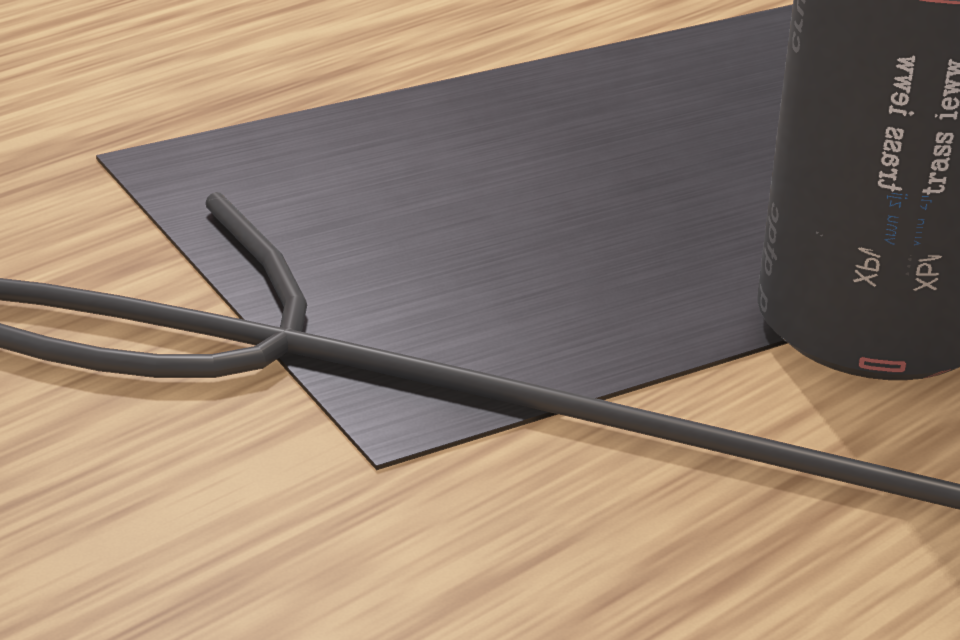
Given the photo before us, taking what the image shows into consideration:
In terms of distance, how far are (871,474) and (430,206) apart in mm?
195

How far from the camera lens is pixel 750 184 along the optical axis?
0.705 m

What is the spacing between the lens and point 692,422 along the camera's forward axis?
1.868ft

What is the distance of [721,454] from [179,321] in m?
0.164

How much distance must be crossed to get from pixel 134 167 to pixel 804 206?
24.0cm

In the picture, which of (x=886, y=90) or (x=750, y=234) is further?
(x=750, y=234)

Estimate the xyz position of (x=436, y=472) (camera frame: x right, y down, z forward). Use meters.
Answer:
(-0.012, 0.041, 0.560)

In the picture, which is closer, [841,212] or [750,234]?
[841,212]

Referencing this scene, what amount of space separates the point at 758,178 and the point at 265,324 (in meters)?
0.196

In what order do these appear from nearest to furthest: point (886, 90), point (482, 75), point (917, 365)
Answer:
point (886, 90), point (917, 365), point (482, 75)

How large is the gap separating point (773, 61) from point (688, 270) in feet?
0.552

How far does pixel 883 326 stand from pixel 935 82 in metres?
0.077

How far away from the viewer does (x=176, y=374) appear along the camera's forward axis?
58.8cm

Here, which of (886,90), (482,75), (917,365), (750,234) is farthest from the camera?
(482,75)

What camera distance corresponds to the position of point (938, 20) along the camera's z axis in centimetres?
53.8

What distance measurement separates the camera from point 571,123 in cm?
74.1

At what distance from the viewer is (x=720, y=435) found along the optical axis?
1.855 feet

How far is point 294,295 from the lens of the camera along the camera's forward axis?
620 mm

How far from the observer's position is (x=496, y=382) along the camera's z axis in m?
0.584

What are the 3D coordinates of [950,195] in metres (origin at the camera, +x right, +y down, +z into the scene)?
(0.129, -0.034, 0.565)

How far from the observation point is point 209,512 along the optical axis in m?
0.541

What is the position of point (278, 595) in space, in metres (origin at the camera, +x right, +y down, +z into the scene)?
(-0.050, 0.068, 0.513)

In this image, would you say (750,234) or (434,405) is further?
(750,234)
